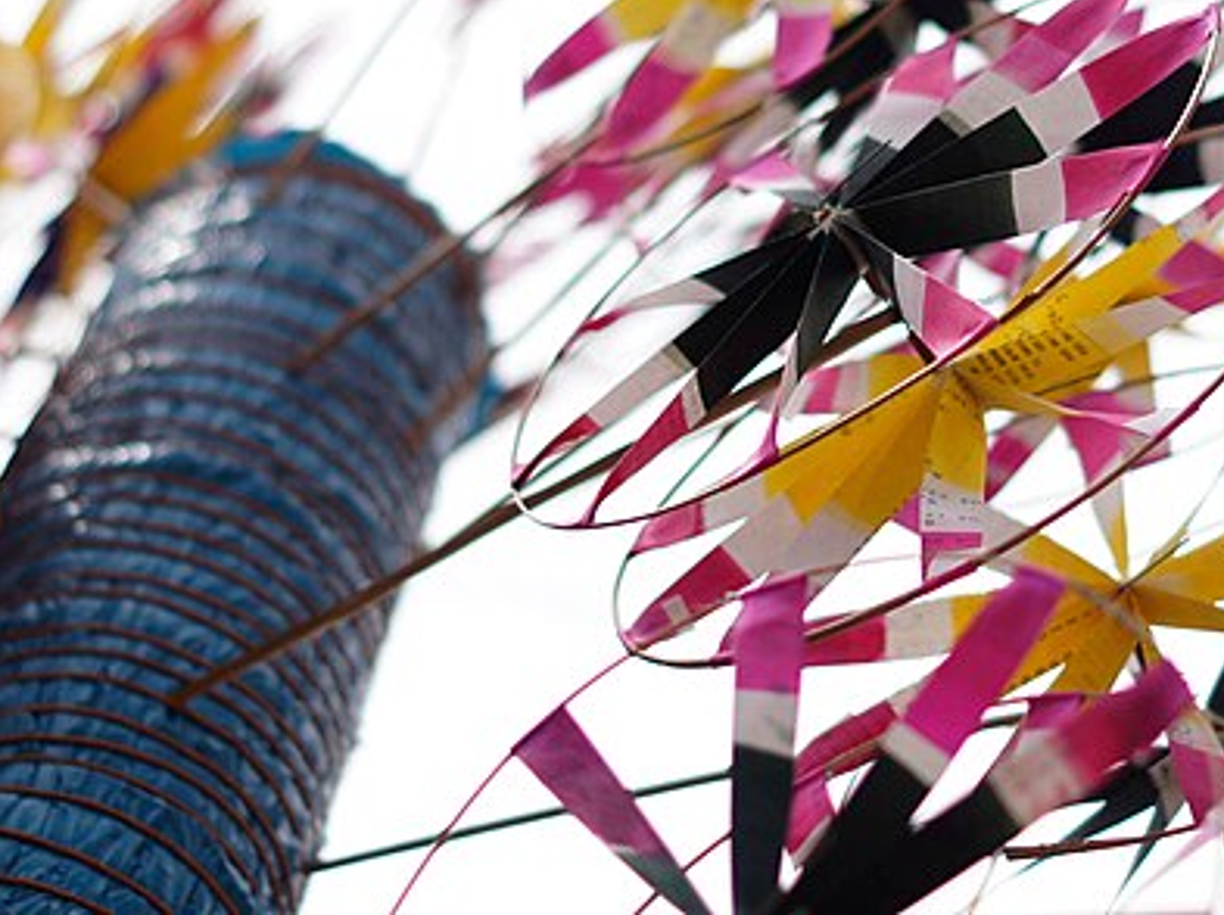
Prompt: depth of the paper fan located at (867, 228)
Response: 32.2 inches

Prompt: Which sits closer to the camera, pixel (154, 701) or pixel (1132, 88), in this frame?
Response: pixel (1132, 88)

Prompt: For this image, determine the depth of pixel (113, 527).
Response: 41.7 inches

